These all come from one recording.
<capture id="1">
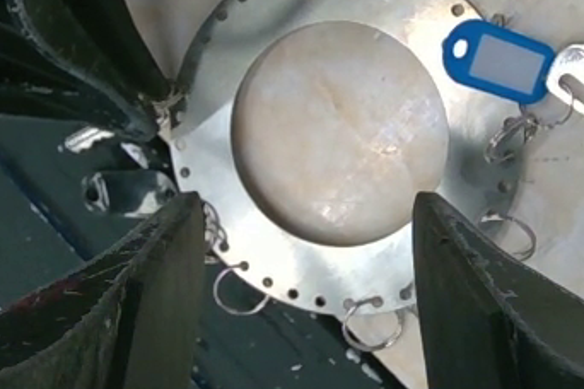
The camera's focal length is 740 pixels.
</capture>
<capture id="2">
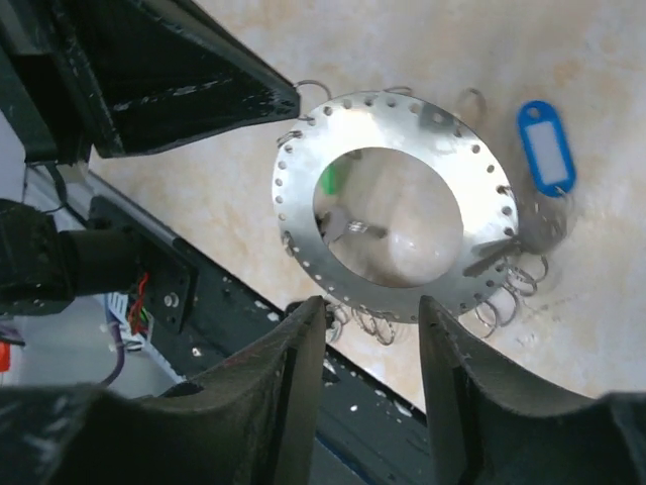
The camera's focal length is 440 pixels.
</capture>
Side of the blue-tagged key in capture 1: right.
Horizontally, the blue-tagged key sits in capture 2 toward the right.
